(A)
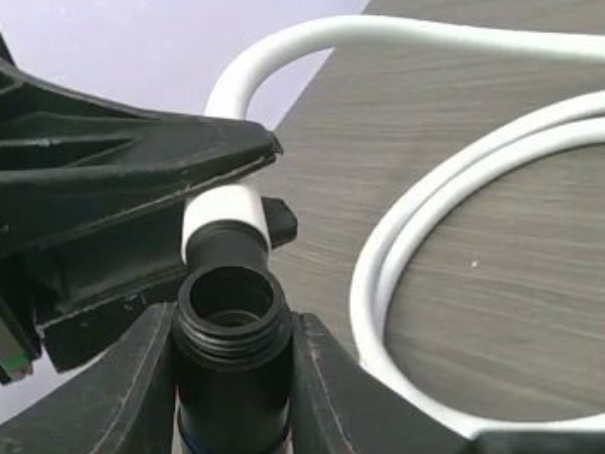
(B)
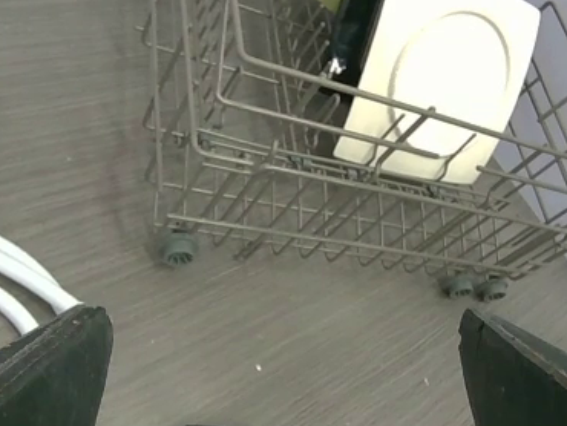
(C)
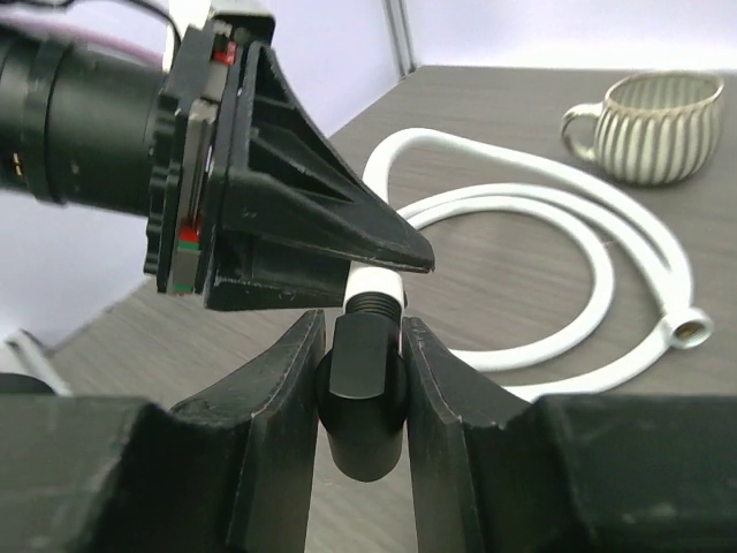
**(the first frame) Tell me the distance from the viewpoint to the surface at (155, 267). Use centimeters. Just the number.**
18.2

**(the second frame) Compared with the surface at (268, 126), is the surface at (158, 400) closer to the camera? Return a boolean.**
true

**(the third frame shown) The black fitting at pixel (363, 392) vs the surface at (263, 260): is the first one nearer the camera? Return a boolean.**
true

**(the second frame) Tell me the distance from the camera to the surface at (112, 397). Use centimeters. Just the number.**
45.3

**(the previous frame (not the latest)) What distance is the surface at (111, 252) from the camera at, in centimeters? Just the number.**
51.7

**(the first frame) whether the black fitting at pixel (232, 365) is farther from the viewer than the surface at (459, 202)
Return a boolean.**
false

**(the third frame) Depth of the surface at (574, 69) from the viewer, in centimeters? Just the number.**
62.5

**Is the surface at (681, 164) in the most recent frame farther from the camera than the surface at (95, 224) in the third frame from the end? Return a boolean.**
true

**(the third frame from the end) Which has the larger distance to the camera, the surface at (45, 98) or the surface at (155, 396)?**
surface at (45, 98)

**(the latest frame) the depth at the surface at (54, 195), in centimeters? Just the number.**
15.3

